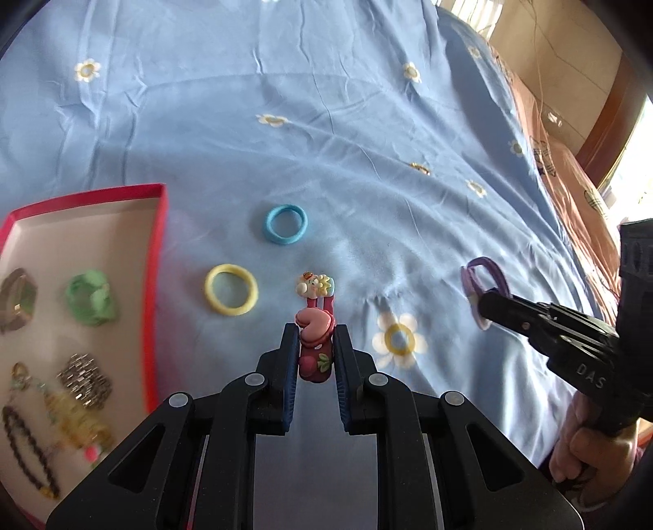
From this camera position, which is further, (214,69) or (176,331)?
(214,69)

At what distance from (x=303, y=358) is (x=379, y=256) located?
129 mm

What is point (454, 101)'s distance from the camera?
17.08 inches

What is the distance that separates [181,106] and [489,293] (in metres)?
0.416

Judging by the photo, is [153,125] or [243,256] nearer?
[243,256]

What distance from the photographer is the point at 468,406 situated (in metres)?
0.060

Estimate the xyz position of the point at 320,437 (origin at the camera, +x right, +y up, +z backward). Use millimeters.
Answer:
(3, -97, -121)

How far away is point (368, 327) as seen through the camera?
17.3cm

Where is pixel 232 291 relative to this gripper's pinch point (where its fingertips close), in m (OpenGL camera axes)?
(-0.057, 0.019, -0.036)

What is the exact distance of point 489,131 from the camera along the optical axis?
1.418 ft

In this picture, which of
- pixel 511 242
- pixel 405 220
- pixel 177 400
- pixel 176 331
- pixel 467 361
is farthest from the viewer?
pixel 511 242

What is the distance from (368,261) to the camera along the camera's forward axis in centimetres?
20.5

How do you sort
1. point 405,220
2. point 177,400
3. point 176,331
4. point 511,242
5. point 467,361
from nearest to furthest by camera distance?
1. point 177,400
2. point 176,331
3. point 467,361
4. point 405,220
5. point 511,242

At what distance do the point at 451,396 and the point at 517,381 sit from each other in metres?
0.161

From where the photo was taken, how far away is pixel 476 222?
0.267m

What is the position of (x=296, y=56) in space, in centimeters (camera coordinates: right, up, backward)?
(-3.2, 35.6, -31.2)

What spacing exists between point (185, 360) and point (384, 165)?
283 mm

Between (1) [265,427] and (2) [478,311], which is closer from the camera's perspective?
(1) [265,427]

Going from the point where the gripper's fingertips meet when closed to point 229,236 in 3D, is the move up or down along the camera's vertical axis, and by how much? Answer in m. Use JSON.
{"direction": "up", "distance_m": 0.060}

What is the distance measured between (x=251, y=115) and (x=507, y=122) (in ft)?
1.952

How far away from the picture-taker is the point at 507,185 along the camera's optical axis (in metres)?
0.423

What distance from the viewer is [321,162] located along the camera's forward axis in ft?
0.847

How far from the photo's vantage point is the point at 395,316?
18.3 centimetres

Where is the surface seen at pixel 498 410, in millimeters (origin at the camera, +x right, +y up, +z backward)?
(141, -110, -131)

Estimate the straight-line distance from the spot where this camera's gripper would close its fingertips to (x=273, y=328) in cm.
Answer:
3.9

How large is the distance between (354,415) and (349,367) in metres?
0.022

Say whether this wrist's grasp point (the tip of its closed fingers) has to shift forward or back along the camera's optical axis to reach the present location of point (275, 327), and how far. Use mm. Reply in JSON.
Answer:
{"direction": "forward", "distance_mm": 29}
